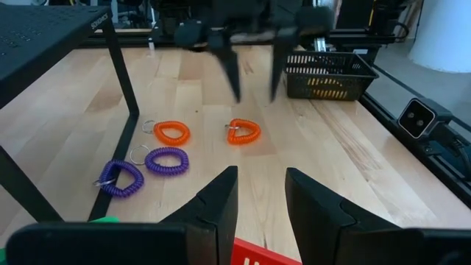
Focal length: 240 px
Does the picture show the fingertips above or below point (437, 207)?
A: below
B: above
B
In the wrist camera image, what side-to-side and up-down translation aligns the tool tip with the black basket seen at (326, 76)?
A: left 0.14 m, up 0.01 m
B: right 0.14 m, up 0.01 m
B
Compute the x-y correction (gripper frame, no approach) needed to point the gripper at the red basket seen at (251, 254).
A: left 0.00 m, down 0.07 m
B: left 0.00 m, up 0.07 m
A
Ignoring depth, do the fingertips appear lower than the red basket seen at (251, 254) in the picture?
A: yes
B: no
B
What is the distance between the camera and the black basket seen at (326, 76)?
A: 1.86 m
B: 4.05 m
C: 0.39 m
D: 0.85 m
C
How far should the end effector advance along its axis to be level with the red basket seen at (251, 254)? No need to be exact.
0.02 m
